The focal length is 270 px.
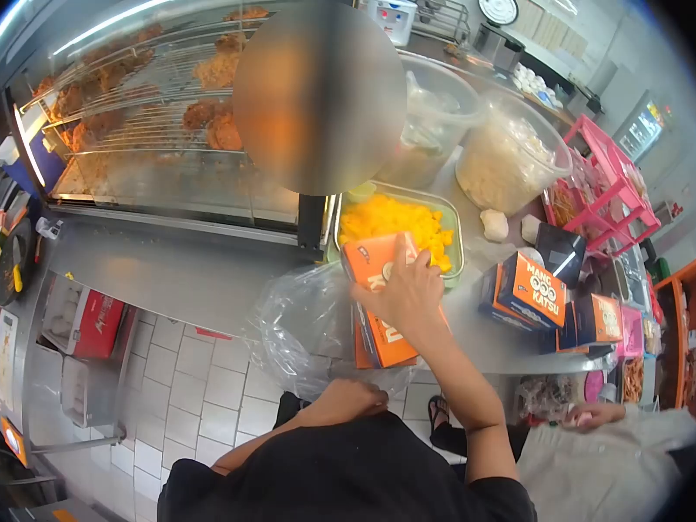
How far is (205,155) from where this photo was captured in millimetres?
481

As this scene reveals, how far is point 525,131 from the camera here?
21.32 inches

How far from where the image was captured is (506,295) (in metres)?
0.483

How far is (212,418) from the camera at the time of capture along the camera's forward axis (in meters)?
0.995

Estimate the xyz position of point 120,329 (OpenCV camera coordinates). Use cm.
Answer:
(-109.0, 32.5, 91.0)

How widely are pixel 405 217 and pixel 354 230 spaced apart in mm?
117

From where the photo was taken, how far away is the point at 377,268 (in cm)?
36.9

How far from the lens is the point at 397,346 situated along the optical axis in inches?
13.15

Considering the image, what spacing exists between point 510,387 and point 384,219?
119.4cm

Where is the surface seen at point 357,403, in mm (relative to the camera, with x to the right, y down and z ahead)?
(15, 186, 315)

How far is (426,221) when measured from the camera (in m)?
0.585

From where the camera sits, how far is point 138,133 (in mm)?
476

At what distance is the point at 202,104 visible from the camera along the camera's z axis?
44.2cm

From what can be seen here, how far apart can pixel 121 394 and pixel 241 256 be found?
44.64 inches

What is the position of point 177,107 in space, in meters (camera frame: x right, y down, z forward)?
(-0.451, -0.428, 0.530)
